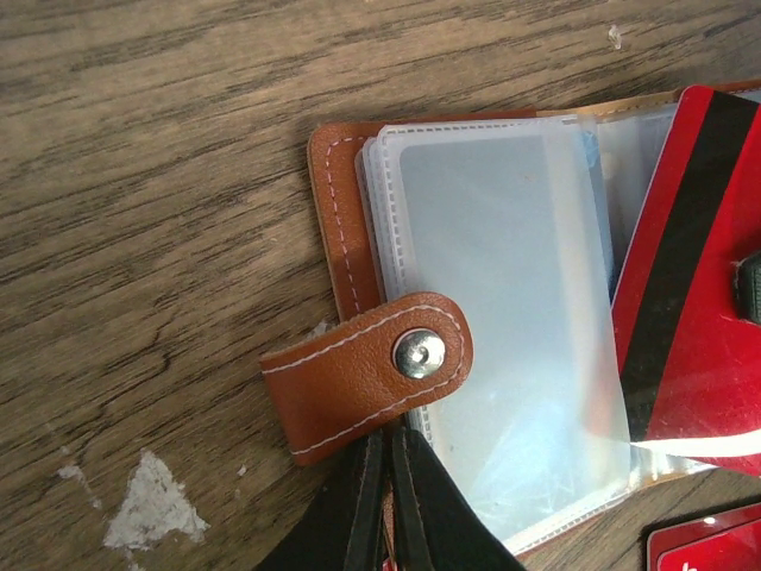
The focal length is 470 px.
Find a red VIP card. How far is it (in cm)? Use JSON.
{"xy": [687, 347], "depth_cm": 11.1}
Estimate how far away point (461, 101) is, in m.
0.109
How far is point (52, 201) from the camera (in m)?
0.078
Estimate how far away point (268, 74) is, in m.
0.092
